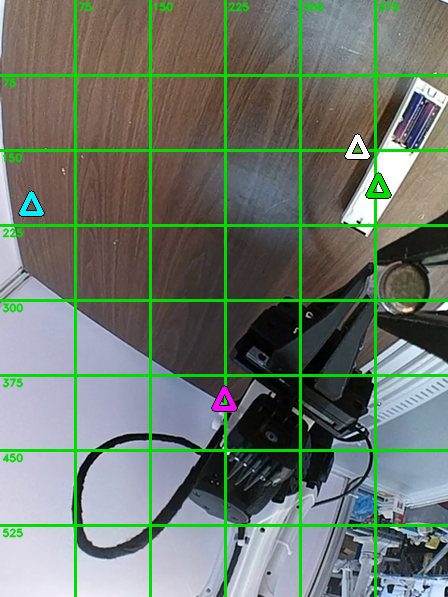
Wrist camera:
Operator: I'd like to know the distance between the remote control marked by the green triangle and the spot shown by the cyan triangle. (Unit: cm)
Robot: Roughly 56 centimeters.
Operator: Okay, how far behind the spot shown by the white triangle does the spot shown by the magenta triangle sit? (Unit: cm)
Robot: Roughly 40 centimeters.
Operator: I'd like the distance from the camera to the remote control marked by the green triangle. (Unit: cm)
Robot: Roughly 24 centimeters.
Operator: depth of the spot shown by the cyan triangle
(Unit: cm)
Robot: Roughly 50 centimeters.
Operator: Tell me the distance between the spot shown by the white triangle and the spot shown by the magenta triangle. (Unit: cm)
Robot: Roughly 54 centimeters.
